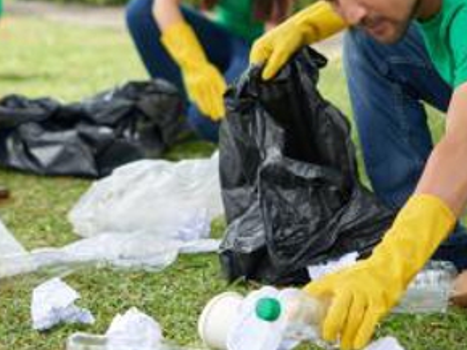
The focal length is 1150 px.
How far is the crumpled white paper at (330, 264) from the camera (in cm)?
280.5
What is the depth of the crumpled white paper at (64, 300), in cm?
270.3
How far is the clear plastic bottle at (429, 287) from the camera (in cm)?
275.2
